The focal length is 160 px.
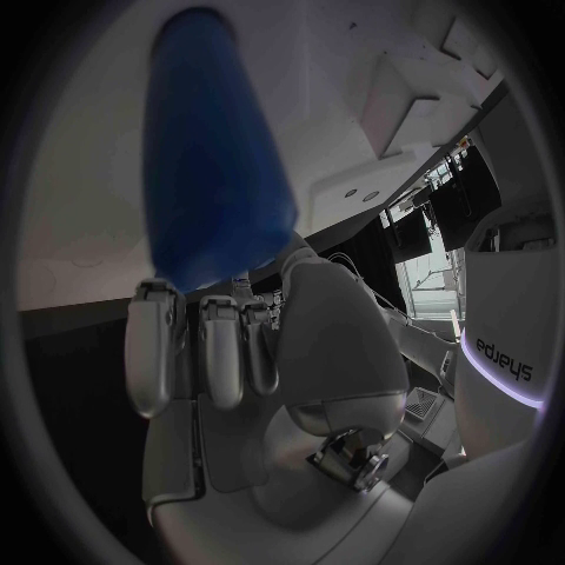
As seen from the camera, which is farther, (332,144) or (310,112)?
(332,144)

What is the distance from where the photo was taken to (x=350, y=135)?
0.239 ft

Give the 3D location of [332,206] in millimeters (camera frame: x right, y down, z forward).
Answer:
(58, -65, 158)

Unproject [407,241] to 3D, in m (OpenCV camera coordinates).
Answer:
(1.154, -0.283, 1.114)

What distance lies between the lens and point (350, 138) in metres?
0.07

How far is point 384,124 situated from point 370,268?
141.9 cm

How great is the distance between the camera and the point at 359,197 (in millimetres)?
157

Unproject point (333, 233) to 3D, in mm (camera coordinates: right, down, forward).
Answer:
(137, -95, 372)

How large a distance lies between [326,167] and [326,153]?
0.051 ft

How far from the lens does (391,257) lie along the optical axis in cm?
120.9

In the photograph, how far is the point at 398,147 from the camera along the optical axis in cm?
5.9

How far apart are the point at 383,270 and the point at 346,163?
1.42 metres

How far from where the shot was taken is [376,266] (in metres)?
1.24

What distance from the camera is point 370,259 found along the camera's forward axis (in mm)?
1261

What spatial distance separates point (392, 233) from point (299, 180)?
5.260ft

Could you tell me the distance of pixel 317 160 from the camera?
8.8cm

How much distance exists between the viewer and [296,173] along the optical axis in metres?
0.09

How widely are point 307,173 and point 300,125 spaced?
41 millimetres
